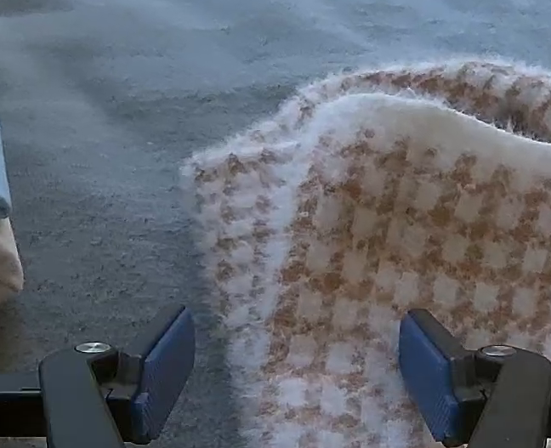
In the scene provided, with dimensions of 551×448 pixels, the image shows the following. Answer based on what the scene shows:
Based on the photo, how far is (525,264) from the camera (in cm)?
16.7

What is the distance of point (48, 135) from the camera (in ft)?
0.936

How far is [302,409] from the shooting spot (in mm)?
155

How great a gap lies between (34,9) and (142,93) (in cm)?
13.5

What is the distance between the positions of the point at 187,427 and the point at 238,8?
0.258m

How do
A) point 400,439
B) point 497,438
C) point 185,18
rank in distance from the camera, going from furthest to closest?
point 185,18
point 400,439
point 497,438

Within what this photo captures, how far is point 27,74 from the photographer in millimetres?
323

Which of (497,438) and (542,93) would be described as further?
(542,93)

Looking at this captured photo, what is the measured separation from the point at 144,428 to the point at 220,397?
0.098m

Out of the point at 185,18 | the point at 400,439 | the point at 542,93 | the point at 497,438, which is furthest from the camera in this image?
the point at 185,18

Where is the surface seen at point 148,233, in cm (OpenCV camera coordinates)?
(-4.9, 0.4, 24.1)

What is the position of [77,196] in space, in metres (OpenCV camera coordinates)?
(-0.082, -0.010, 0.256)

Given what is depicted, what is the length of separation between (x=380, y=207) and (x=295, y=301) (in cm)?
3.4

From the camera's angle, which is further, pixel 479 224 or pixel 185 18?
pixel 185 18

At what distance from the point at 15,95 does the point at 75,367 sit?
0.829ft

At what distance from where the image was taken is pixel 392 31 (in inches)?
13.54

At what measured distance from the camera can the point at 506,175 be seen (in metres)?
0.171

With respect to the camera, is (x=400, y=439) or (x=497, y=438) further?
(x=400, y=439)

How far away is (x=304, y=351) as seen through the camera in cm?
16.4

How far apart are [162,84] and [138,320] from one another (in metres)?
0.141

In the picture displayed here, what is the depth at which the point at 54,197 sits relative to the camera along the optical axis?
0.840ft

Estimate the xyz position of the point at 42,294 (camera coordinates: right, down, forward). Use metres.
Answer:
(-0.085, 0.027, 0.221)

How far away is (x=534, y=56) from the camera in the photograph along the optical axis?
0.328m
